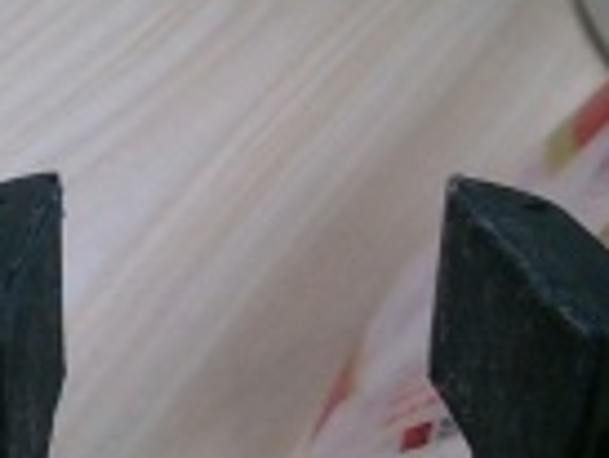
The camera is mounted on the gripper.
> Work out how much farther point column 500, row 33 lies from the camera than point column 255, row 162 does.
It's 2.3 inches deeper.
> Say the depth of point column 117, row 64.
About 11.6 inches from the camera.
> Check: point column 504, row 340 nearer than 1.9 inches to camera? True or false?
False.
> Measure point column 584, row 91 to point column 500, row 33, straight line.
Just about 1.4 inches.
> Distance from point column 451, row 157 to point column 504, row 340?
Close to 8.5 inches.
